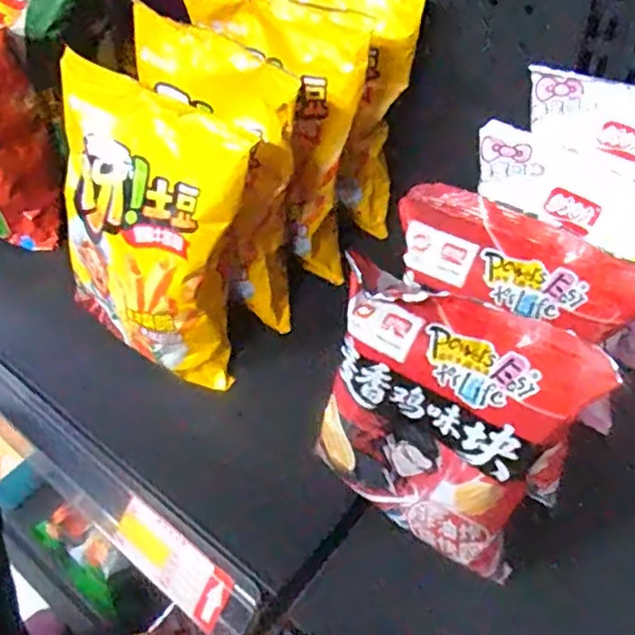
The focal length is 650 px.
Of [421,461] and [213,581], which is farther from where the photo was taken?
[213,581]

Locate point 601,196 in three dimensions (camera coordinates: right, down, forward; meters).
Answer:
(0.154, -0.066, 0.356)

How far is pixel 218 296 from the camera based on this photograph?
43.0cm

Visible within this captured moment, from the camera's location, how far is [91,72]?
1.300 ft

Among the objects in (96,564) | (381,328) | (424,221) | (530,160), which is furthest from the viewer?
(96,564)

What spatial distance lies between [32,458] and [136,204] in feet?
1.552

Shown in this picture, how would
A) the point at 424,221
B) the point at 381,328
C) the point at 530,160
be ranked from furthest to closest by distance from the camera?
1. the point at 530,160
2. the point at 424,221
3. the point at 381,328

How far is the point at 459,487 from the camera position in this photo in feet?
1.036

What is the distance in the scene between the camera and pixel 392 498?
349 mm

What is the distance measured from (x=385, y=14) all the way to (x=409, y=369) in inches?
10.99

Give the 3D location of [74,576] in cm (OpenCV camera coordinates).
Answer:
(-25.2, 26.8, 67.7)

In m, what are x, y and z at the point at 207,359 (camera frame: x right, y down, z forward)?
(-0.078, 0.030, 0.463)

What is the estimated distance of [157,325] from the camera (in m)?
0.430

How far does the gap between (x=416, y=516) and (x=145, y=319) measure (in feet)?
0.702

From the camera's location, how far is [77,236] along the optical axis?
445mm

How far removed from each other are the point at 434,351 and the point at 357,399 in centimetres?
5.5

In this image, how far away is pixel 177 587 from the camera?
39.6 centimetres

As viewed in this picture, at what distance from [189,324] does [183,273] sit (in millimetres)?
42

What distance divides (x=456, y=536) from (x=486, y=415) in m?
0.081

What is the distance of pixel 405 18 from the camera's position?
0.448 metres

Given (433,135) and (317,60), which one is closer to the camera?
(317,60)

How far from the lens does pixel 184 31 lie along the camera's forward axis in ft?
1.386

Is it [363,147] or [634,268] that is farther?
[363,147]
